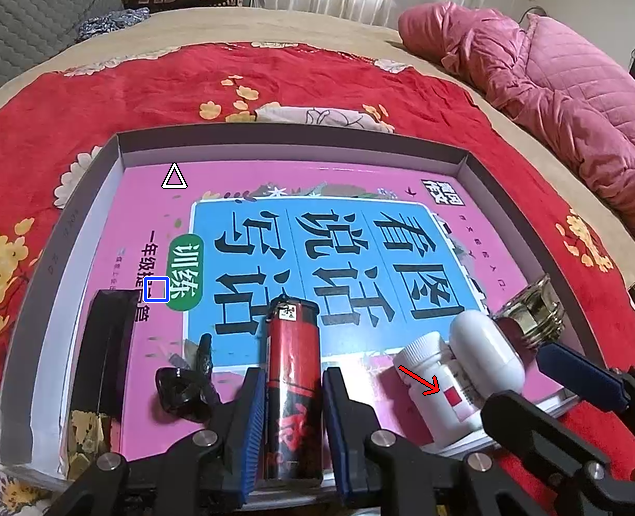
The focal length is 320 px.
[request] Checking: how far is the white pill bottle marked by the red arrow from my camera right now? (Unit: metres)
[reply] That's 0.111 metres.
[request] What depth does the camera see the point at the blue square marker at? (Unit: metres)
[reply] 0.144 metres from the camera.
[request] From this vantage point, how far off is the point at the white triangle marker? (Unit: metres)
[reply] Roughly 0.207 metres.
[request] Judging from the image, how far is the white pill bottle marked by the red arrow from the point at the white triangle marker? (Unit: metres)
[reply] About 0.209 metres apart.
